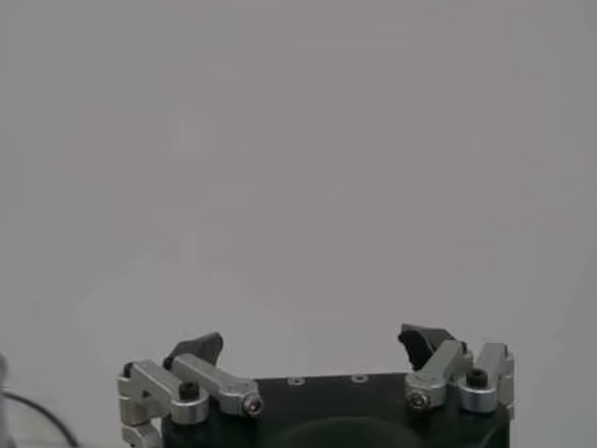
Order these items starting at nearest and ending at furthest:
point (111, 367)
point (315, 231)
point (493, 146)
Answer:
1. point (493, 146)
2. point (315, 231)
3. point (111, 367)

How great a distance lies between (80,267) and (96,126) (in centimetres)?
18.0

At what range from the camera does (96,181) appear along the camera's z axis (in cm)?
53.6

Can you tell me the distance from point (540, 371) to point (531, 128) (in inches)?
9.91

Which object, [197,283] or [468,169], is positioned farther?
[197,283]

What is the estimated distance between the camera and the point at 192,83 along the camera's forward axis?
0.50m

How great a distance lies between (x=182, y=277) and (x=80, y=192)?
170 mm

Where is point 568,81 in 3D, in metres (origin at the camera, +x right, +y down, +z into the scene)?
(0.255, -0.134, 0.420)

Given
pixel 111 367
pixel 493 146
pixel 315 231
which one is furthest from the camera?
pixel 111 367

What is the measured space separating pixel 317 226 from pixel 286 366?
0.17m

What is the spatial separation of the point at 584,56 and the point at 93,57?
1.727ft

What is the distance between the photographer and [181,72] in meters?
0.50

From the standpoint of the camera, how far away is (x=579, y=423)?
45.7 centimetres

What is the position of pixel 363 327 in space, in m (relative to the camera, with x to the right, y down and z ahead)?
(0.073, 0.117, 0.490)

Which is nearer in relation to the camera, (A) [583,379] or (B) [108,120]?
(A) [583,379]

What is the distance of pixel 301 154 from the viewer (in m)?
0.48

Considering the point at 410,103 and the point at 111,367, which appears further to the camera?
the point at 111,367

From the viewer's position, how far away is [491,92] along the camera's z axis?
1.426 ft

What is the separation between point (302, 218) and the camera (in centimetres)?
48.9

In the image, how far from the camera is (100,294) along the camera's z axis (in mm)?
554

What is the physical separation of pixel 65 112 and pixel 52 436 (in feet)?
1.45

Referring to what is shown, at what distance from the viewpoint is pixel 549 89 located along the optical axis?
0.42 metres

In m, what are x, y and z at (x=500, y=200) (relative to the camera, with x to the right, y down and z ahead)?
(0.204, -0.024, 0.445)
